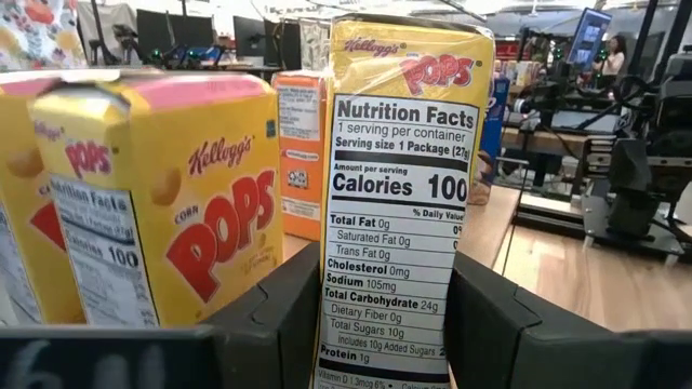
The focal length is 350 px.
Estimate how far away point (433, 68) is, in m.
0.078
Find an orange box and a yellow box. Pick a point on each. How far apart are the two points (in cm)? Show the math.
Orange box: pixel (298, 85), depth ≈ 23.2 cm
Yellow box: pixel (162, 152), depth ≈ 9.7 cm
Offset in the image plane ≈ 6.4 cm
Depth offset = 23.2 - 9.7 = 13.5 cm
Distance = √(offset in the image plane² + depth offset²) = √(6.4² + 13.5²) = 14.9 cm
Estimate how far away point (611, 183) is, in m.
0.439
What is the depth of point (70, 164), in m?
0.095
